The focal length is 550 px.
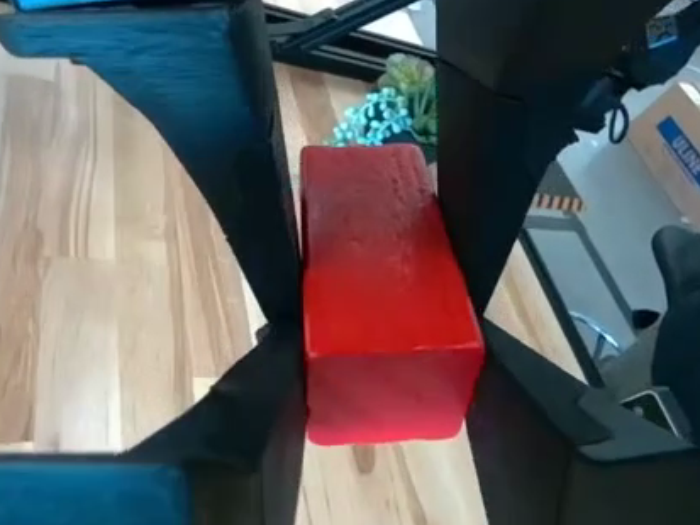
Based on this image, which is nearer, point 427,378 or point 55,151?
point 427,378

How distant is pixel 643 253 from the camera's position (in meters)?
2.591

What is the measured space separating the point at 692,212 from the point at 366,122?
9.656 feet

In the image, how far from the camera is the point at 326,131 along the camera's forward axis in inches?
21.84

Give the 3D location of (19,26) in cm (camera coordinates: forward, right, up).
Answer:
(6.2, -3.9, 2.8)

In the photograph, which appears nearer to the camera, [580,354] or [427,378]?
[427,378]

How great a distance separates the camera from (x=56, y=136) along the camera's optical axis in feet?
1.336

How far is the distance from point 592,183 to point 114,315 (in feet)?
9.251

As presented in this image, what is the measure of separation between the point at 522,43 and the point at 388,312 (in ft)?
0.153

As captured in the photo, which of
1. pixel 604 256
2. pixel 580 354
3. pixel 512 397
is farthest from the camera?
pixel 604 256

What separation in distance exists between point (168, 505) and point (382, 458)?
1.195 feet

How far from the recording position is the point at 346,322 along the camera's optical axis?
0.093 metres

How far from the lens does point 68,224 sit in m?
0.371

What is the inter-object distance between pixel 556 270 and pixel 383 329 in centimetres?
223.9

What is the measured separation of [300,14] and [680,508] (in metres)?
0.652

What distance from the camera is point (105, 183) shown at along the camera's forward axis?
402 mm

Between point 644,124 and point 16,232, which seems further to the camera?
point 644,124

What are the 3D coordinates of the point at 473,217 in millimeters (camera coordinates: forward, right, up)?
(99, 22, 8)

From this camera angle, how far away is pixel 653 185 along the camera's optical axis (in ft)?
10.115

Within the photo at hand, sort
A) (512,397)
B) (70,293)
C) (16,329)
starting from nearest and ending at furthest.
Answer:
(512,397) < (16,329) < (70,293)

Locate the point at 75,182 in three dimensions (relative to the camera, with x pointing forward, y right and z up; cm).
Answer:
(39.2, -20.0, 5.9)

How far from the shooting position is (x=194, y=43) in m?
0.068

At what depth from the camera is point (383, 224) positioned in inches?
4.33
